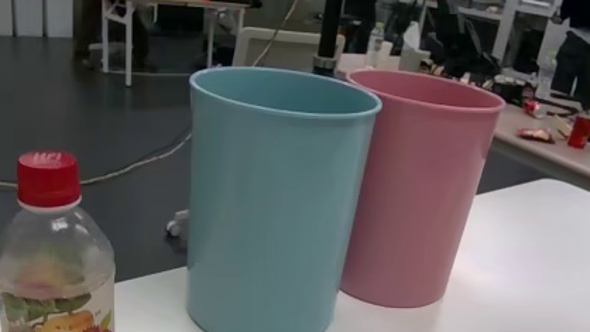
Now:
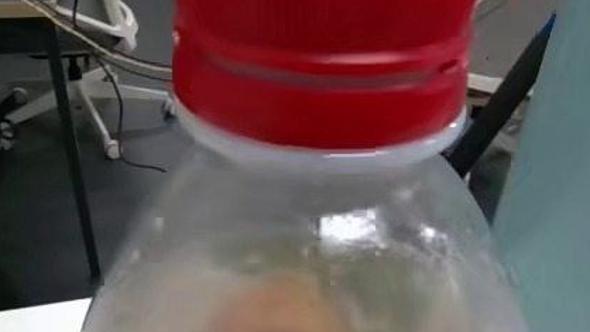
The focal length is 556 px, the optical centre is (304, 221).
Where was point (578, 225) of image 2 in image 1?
[207, 238]
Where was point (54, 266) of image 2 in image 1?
out of view
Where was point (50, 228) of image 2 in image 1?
out of view
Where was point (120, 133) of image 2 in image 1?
out of view
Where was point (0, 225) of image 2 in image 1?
out of view
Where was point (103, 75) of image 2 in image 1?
out of view
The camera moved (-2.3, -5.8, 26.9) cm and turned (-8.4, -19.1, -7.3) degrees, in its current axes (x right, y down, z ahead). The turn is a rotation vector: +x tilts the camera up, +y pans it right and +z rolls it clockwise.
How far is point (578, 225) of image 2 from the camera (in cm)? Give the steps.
Same point in image 1: (207, 238)
Lens distortion: small
With the camera's turn undone = (207, 238) rotated by (8.4, 19.1, 7.3) degrees = (398, 155)
Shift in x = 398 − 578 = -180 px
Pixels from centre = 398 − 304 = 94 px
Depth = (focal length × move right − pixels from centre × move ahead) ÷ shift = (556 × (-2.3) − 94 × 26.9) ÷ (-180) = (-1278.8 − 2528.6) ÷ (-180) = -3807.4 ÷ (-180) = 21.2 cm
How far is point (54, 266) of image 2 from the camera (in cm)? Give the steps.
Same point in image 1: out of view, so can't triangulate
Depth ≈ 149.0 cm
